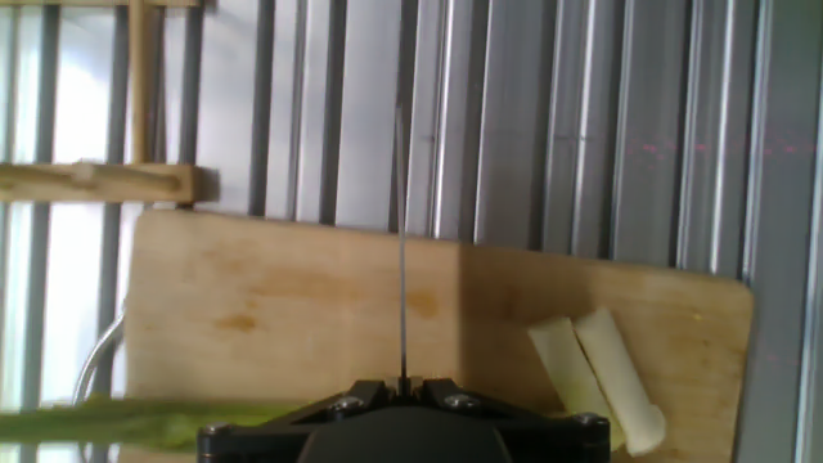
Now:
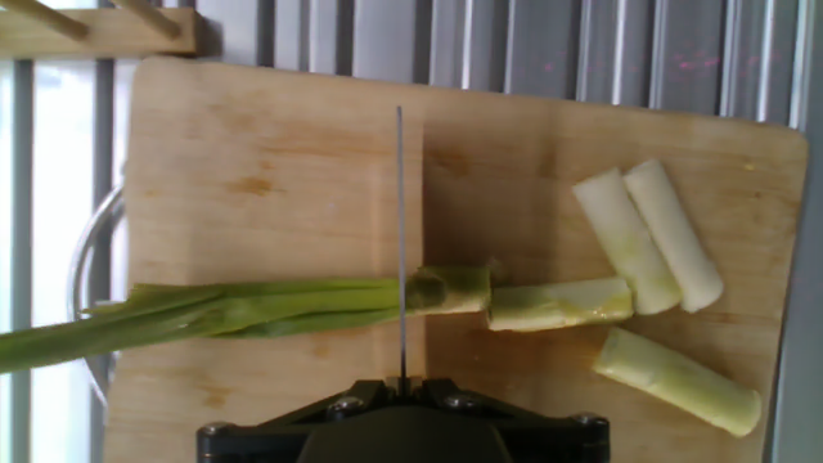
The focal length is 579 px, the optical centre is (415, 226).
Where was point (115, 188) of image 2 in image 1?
[117, 319]
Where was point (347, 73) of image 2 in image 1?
[330, 223]
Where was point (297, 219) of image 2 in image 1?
[279, 354]
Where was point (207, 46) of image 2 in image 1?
[204, 196]
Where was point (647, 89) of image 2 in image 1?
[607, 241]
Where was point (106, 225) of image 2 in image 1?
[108, 351]
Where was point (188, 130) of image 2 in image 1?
[184, 272]
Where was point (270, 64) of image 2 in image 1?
[261, 214]
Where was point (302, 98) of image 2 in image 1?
[288, 245]
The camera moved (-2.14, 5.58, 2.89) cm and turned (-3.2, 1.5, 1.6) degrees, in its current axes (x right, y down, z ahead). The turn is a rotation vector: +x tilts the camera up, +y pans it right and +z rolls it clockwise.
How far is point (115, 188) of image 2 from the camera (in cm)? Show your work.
In image 1: (117, 319)
Lens distortion: small
With the camera's turn undone = (117, 319) rotated by (3.2, -1.5, -1.6) degrees = (102, 296)
Shift in y = 296 - 188 = 108 px
Pixels from centre = 296 - 226 = 70 px
Depth = (focal length · move down - pixels from centre · move ahead) / shift = (579 · 5.58 - 70 · 2.89) / 108 = (3230.82 - 202.3) / 108 = 3028.52 / 108 = 28.0 cm
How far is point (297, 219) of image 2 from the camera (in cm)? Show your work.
In image 1: (279, 354)
Lens distortion: small
With the camera's turn undone = (279, 354) rotated by (3.2, -1.5, -1.6) degrees = (268, 325)
Shift in y = 325 - 219 = 106 px
Pixels from centre = 325 - 226 = 99 px
Depth = (focal length · move down - pixels from centre · move ahead) / shift = (579 · 5.58 - 99 · 2.89) / 106 = (3230.82 - 286.11) / 106 = 2944.71 / 106 = 27.8 cm
